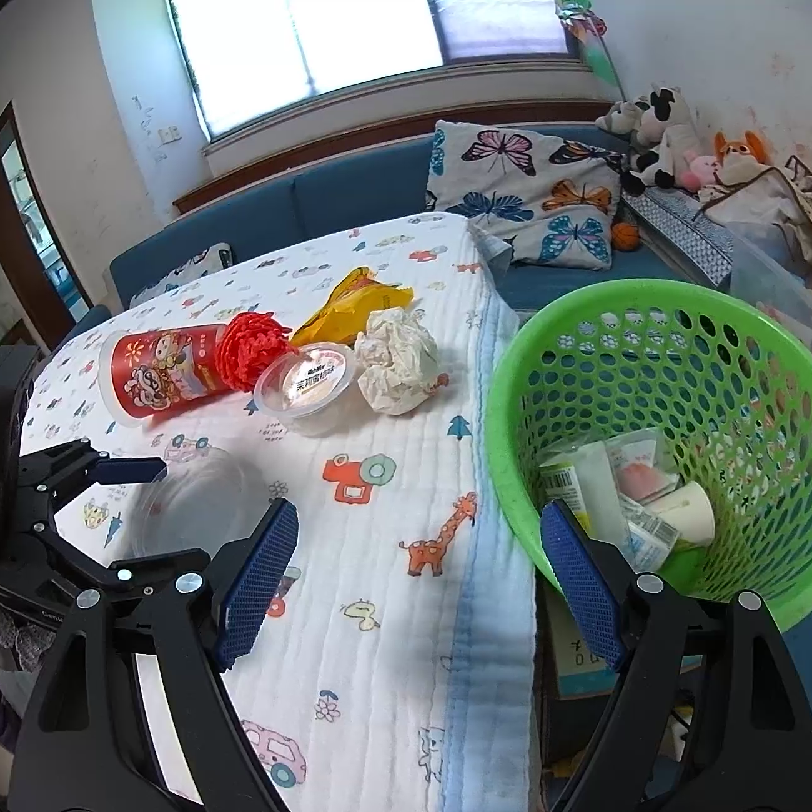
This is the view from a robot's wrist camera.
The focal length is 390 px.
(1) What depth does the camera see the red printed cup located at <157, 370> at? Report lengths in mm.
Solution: approximately 256 mm
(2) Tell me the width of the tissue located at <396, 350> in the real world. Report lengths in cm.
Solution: approximately 4.6 cm
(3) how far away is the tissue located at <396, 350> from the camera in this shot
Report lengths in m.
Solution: approximately 0.214 m
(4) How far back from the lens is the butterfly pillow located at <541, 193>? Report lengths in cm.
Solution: approximately 93.9 cm
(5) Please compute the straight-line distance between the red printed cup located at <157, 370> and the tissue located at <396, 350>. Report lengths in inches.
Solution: approximately 7.9 in
